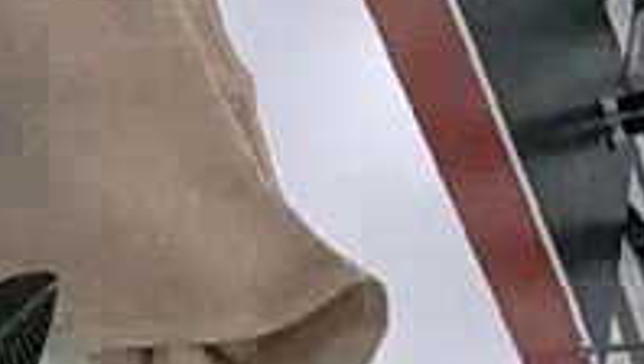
Which is farther from the spot the photo was taken from, point (564, 235) or point (395, 11)? Answer: Point (564, 235)
distance camera point (453, 56)
Answer in m. Roughly is fine. Answer: 2.9 m
Determine whether point (375, 212) is positioned at a distance of less than 0.3 m from the camera. Answer: Nope
Of point (382, 95) and point (203, 4), which is a longer way from the camera? Answer: Point (382, 95)
